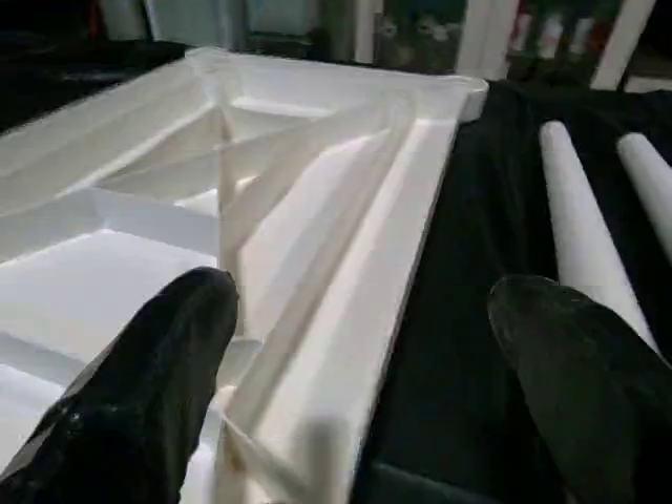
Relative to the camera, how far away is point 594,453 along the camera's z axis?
0.068 metres

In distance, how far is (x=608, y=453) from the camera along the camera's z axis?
64 mm

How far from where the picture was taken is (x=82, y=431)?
53 mm

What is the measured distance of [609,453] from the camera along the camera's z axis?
0.064m

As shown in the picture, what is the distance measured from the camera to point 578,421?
72mm

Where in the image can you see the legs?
(579,230)

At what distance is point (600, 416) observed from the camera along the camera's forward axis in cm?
6.6

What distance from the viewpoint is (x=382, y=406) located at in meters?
0.207

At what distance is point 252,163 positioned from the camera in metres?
0.365
